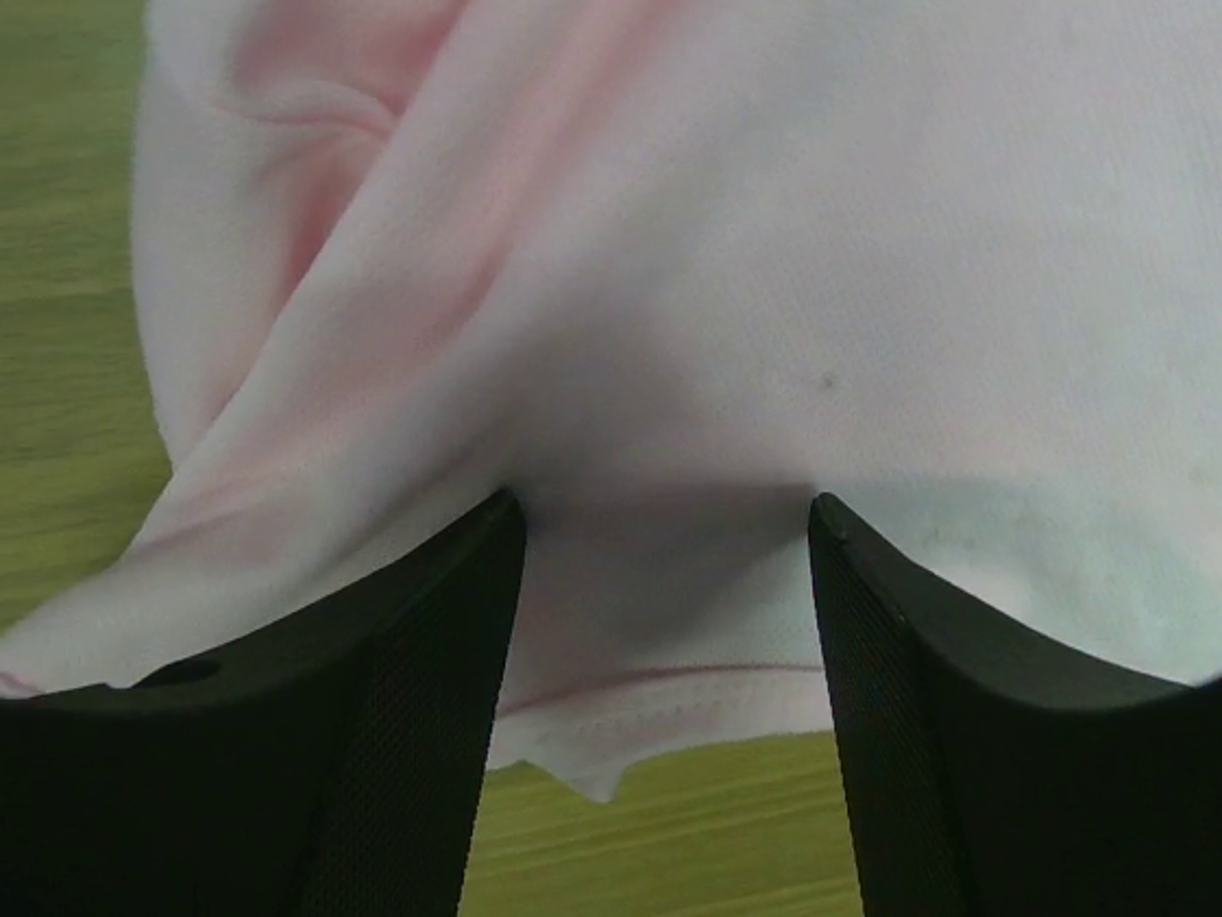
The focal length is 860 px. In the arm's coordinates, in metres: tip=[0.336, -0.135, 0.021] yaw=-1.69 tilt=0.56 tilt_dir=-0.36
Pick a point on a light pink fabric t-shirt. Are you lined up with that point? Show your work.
Light pink fabric t-shirt: at (674, 203)
Where the gripper would land: (658, 507)
Offset right in the picture ≈ 0.003 m
Offset up in the picture ≈ 0.053 m
Picture right, in the arm's axes = (cos(yaw), sin(yaw)) = (cos(-1.69), sin(-1.69)) = (-0.119, -0.993)
Picture up, in the arm's axes = (-sin(yaw), cos(yaw)) = (0.993, -0.119)
Move = offset right · picture right + offset up · picture up = 0.003 · (-0.119, -0.993) + 0.053 · (0.993, -0.119) = (0.052, -0.009) m
Target = tip + move = (0.336, -0.135) + (0.052, -0.009) = (0.388, -0.144) m
Length of the move = √(0.052² + (-0.009)²) = 0.053 m
Lined up (within 0.02 m)? 0.053 ≥ 0.02, so no
